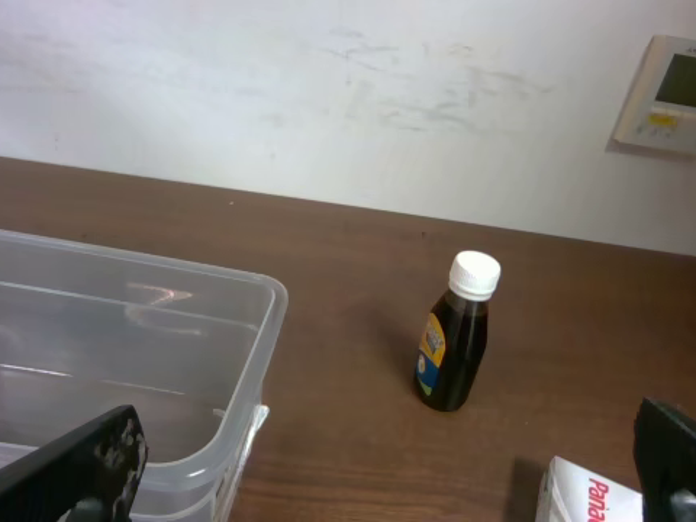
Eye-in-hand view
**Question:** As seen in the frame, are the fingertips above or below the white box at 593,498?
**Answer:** above

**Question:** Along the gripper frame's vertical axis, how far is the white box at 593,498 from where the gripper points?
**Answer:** down by 6.1 inches

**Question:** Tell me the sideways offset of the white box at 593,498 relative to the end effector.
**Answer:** right by 4.8 inches

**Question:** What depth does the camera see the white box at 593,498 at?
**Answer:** 10.1 inches

